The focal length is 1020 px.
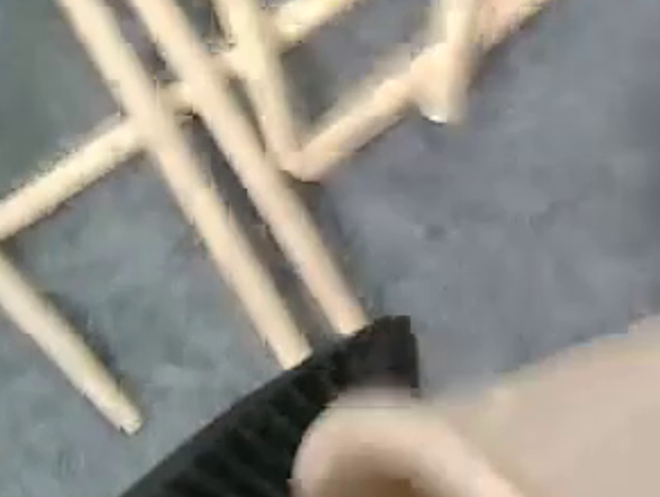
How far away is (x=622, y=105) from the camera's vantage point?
0.166m

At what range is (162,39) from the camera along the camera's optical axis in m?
0.171

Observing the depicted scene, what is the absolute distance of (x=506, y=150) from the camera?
0.174m

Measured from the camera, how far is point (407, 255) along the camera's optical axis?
0.614 feet

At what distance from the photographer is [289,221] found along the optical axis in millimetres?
185

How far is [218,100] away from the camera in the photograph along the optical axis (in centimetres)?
17.4

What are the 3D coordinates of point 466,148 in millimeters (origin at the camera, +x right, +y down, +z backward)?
(23, -17, -175)

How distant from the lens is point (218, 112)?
0.176 m

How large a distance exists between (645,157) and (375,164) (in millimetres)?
47

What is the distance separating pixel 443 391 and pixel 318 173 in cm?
5.2

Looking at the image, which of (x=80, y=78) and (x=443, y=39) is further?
(x=80, y=78)

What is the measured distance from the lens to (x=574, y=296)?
18.5 centimetres

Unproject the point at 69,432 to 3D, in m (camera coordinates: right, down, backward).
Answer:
(-0.051, 0.037, -0.220)

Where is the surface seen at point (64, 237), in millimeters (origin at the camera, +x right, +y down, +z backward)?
(-47, -2, -196)

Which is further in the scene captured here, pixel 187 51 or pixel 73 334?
pixel 73 334

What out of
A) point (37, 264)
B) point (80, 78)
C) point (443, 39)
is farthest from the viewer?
point (37, 264)

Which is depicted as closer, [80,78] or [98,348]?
[80,78]

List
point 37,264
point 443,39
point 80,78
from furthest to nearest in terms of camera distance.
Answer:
point 37,264 → point 80,78 → point 443,39

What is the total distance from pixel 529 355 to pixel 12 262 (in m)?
0.097

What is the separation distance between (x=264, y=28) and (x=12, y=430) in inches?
4.11

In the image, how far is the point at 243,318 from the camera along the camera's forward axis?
7.86 inches

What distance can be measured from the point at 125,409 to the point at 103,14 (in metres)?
0.081

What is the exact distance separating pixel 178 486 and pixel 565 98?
0.316 ft
